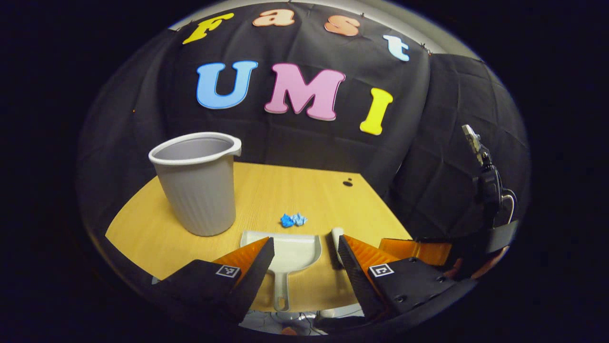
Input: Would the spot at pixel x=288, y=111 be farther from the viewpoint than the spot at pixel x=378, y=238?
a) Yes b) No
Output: a)
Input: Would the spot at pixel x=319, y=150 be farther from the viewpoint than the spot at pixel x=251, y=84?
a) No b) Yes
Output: b)
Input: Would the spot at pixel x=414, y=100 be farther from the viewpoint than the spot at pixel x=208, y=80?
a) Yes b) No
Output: a)
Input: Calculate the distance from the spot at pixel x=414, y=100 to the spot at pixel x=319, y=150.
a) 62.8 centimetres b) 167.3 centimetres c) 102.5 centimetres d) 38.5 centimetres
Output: a)
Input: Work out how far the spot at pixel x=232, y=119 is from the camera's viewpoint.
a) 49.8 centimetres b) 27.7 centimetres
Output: a)
